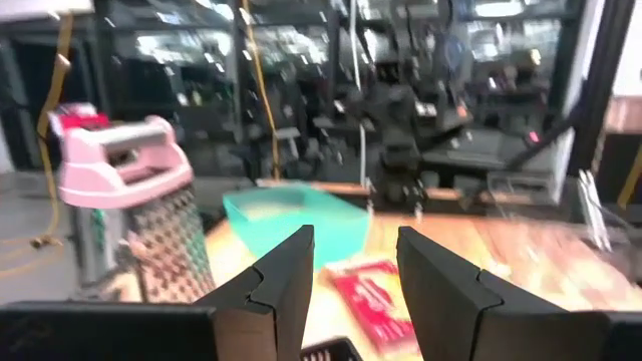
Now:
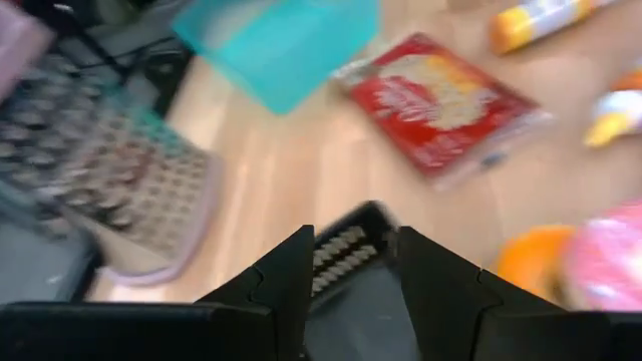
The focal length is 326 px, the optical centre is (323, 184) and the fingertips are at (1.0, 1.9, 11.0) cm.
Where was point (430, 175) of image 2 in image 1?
[382, 345]
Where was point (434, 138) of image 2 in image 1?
[388, 323]
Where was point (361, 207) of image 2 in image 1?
[336, 338]
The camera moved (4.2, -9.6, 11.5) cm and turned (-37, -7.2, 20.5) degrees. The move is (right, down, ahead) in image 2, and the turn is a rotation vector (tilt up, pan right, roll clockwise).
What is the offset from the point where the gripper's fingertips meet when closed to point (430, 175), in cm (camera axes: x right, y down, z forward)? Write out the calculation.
In image 1: (382, 345)
Lens distortion: small
Corrected for the turn = (382, 345) rotated by (37, 7.2, -20.5) degrees = (434, 91)
Shift in y = 91 - 175 = -84 px
Pixels from centre = 91 - 184 = -93 px
Depth = (focal length * move down - pixels from centre * move ahead) / shift = (326 * (-9.6) - (-93) * 11.5) / (-84) = (-3129.6 - (-1069.5)) / (-84) = -2060.1 / (-84) = 24.5 cm
Right of the camera = (x - centre x) * depth / focal length = (430 - 323) * 24.5 / 326 = 8.0 cm
Down from the camera = (y - centre y) * depth / focal length = (175 - 184) * 24.5 / 326 = -0.7 cm
Offset = (right, down, depth) - fingertips = (8.0, -0.7, 24.5) - (1.0, 1.9, 11.0) = (7.0, -2.6, 13.5) cm
If I closed now, would that point be between the fingertips? no
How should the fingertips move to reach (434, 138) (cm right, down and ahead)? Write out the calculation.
In image 1: (388, 323)
Lens distortion: small
Corrected for the turn = (388, 323) rotated by (37, 7.2, -20.5) degrees = (437, 69)
Shift in y = 69 - 138 = -69 px
Pixels from centre = 69 - 184 = -115 px
Depth = (focal length * move down - pixels from centre * move ahead) / shift = (326 * (-9.6) - (-115) * 11.5) / (-69) = (-3129.6 - (-1322.5)) / (-69) = -1807.1 / (-69) = 26.2 cm
Right of the camera = (x - centre x) * depth / focal length = (434 - 323) * 26.2 / 326 = 8.9 cm
Down from the camera = (y - centre y) * depth / focal length = (138 - 184) * 26.2 / 326 = -3.7 cm
Offset = (right, down, depth) - fingertips = (8.9, -3.7, 26.2) - (1.0, 1.9, 11.0) = (7.9, -5.6, 15.2) cm
If I closed now, would that point be between the fingertips? no
